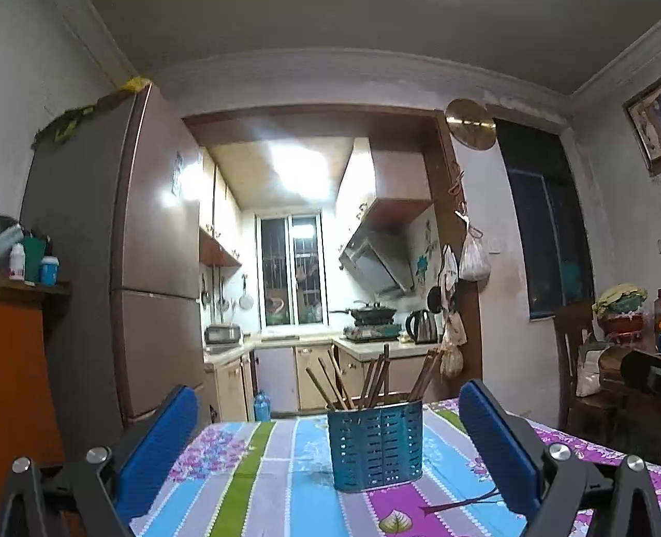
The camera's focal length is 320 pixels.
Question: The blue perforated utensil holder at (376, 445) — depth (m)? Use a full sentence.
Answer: The camera is separated from the blue perforated utensil holder at (376, 445) by 0.413 m.

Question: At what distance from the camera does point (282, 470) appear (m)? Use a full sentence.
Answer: In this image, the depth of point (282, 470) is roughly 0.486 m.

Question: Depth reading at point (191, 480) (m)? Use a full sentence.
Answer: In camera coordinates, point (191, 480) has a depth of 0.427 m.

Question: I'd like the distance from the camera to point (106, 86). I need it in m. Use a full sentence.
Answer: The camera is separated from point (106, 86) by 1.267 m.

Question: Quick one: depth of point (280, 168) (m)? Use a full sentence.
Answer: By my estimate, point (280, 168) is 2.790 m from the camera.

